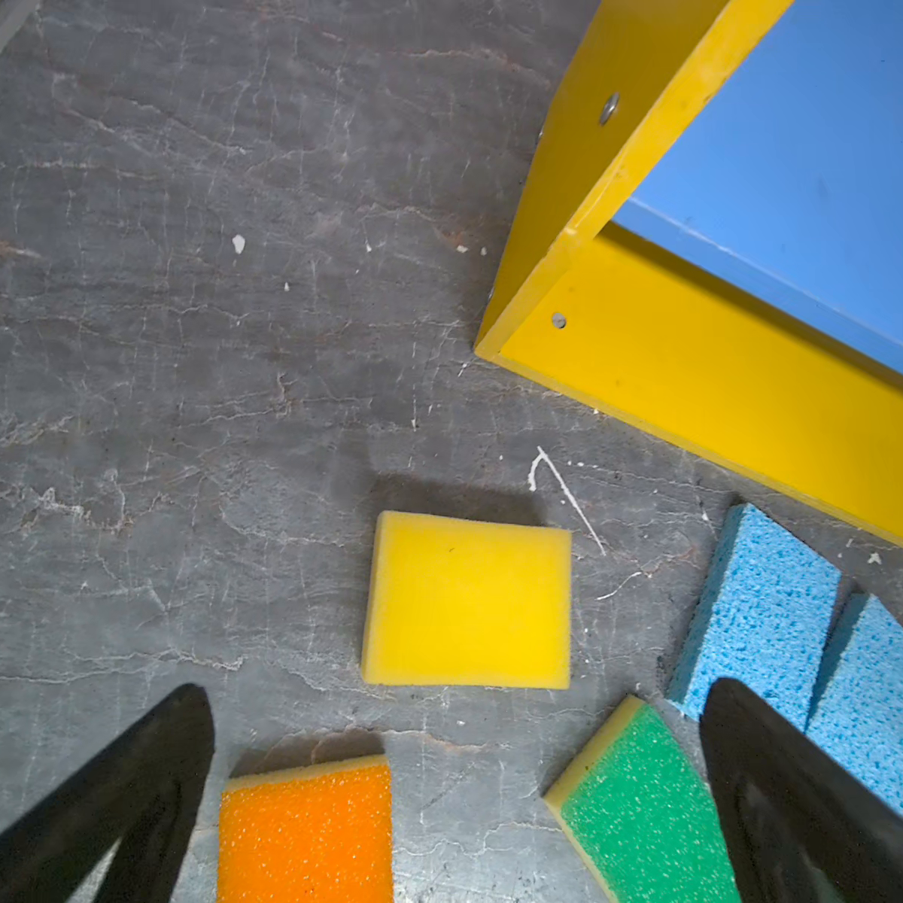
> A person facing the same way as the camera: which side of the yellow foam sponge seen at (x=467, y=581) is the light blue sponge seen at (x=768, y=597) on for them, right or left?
right
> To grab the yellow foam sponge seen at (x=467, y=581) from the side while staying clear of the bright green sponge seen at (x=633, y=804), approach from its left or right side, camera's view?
left
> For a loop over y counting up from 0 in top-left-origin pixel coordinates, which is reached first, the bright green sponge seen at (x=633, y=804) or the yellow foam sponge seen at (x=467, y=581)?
the yellow foam sponge
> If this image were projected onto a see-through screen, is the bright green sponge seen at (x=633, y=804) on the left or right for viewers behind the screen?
left
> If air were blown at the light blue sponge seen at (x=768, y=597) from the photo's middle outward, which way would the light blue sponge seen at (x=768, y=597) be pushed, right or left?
right
